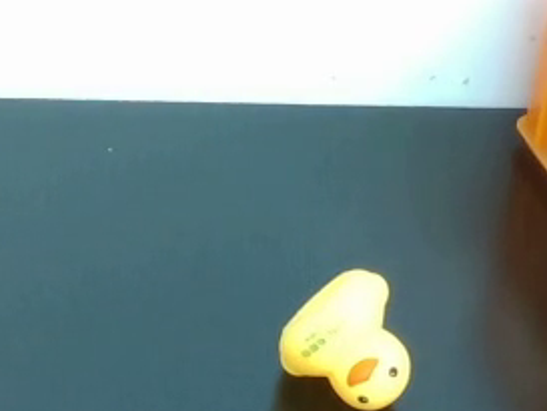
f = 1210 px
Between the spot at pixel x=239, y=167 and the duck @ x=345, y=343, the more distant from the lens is the spot at pixel x=239, y=167.
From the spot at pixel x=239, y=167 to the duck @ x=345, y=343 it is 16.8 cm.
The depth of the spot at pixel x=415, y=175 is 60.6 cm.
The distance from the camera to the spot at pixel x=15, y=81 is 61.9 cm.
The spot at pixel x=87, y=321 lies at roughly 48.5 cm from the camera.
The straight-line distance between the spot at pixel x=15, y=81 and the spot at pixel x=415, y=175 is 20.4 cm.
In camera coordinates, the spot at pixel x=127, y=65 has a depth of 62.4 cm.
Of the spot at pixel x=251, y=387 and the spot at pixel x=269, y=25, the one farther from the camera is the spot at pixel x=269, y=25.
